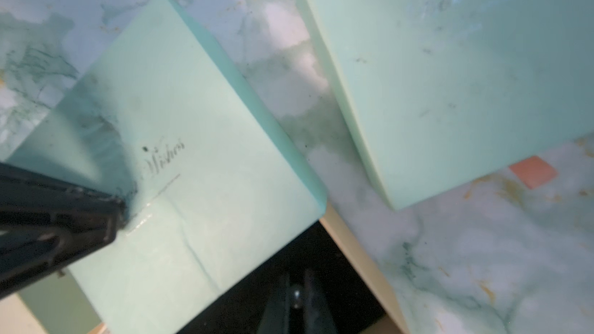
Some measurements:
In this picture, the small orange tag at [532, 172] is positioned, with respect to the tiny pearl-like earring at [296, 297], to the right.
The vertical direction in the picture that takes the tiny pearl-like earring at [296, 297] to the small orange tag at [532, 172] is up.
